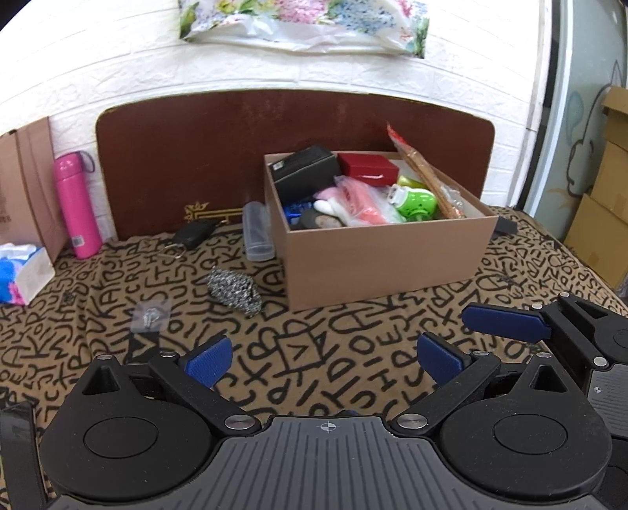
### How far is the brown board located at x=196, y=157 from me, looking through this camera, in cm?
approximately 46cm

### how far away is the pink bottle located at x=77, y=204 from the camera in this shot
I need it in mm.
approximately 377mm

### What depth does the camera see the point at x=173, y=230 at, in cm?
approximately 52cm

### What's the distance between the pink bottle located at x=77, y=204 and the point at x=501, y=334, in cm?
approximately 62cm

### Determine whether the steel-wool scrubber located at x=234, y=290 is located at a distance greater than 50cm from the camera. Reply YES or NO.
NO

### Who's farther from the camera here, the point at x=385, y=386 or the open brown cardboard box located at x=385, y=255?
the open brown cardboard box located at x=385, y=255

